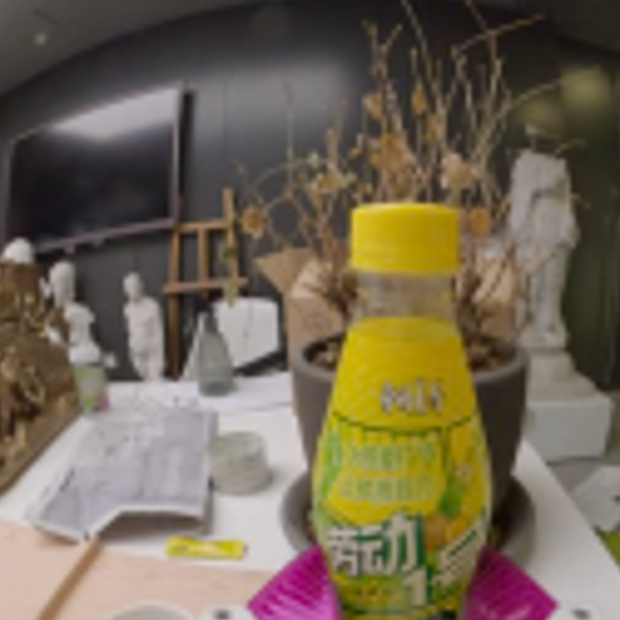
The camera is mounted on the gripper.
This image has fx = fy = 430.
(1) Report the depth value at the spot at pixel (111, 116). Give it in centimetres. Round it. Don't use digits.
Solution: Two hundred thirty-five centimetres
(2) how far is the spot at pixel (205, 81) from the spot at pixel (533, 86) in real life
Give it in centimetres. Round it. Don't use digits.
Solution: Two hundred one centimetres
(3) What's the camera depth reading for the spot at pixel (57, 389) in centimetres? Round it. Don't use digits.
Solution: Eighty-one centimetres
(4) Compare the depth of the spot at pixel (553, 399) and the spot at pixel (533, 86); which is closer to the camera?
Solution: The spot at pixel (553, 399)
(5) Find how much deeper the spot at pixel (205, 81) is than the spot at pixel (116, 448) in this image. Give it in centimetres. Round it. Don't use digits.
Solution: One hundred seventy centimetres
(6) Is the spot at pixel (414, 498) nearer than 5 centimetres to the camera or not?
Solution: No
